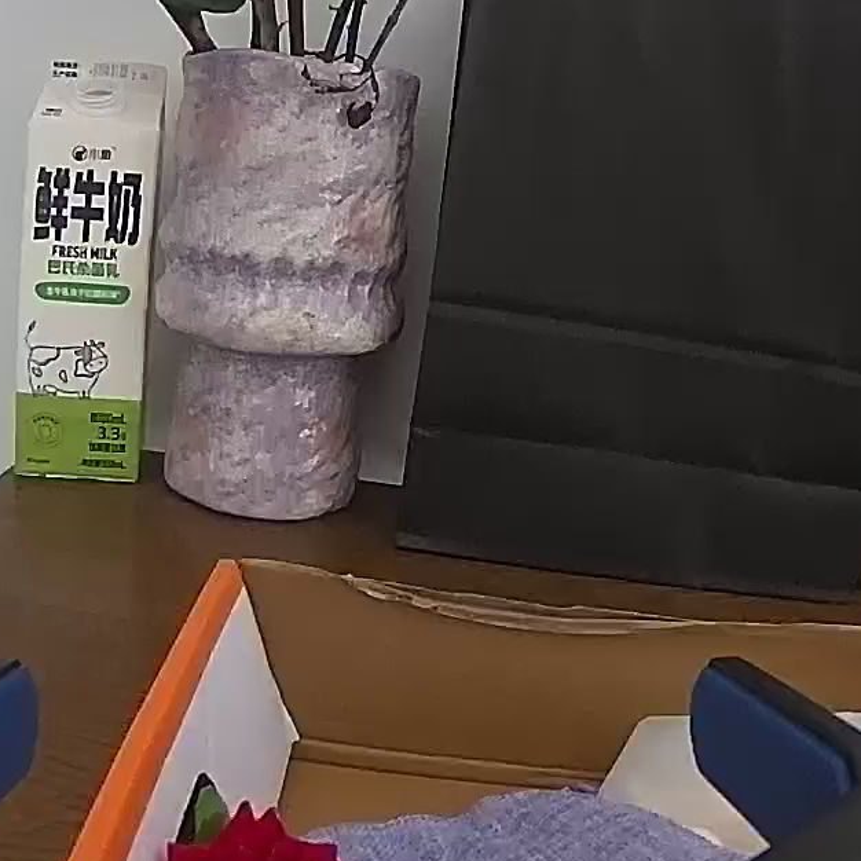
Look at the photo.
- Please state which is bigger in real life, the black paper bag at (691, 190) or the milk carton at (95, 128).
= black paper bag
- For the black paper bag at (691, 190) to end up at the milk carton at (95, 128), does it shift right or left?
= left
